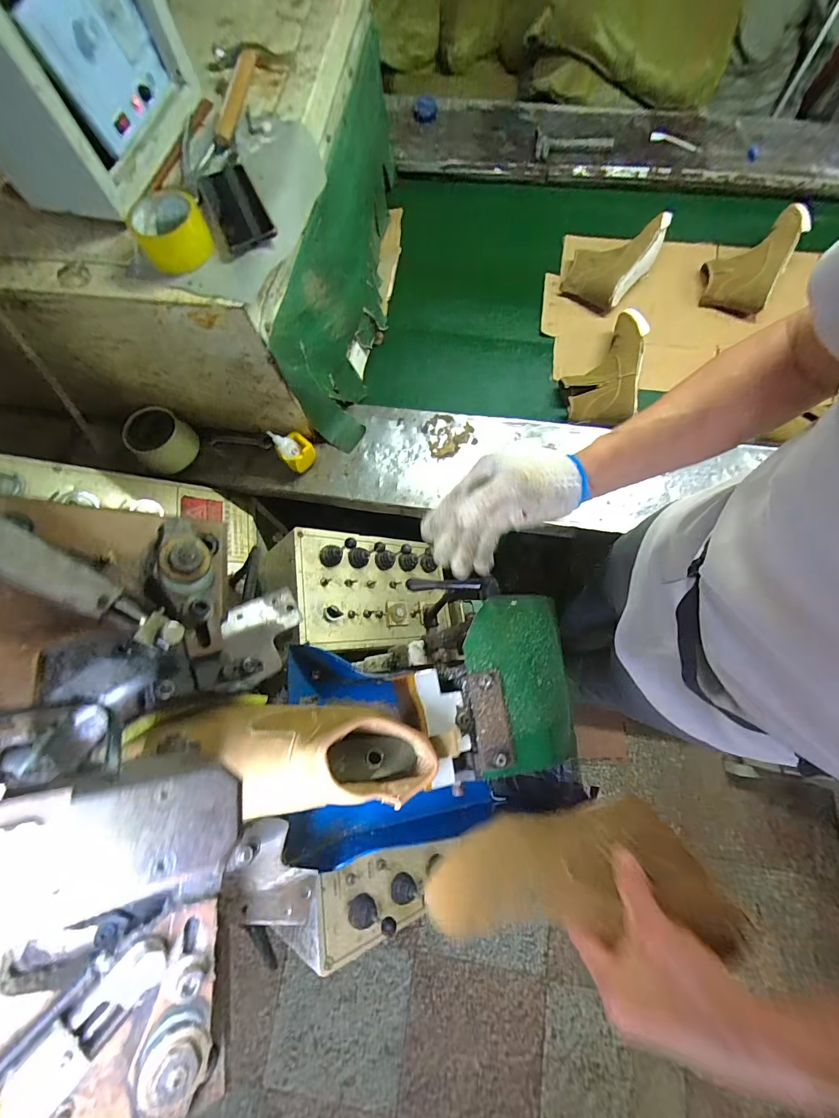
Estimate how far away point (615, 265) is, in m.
0.928
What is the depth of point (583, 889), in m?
0.323
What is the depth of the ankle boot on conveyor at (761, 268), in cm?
96.9
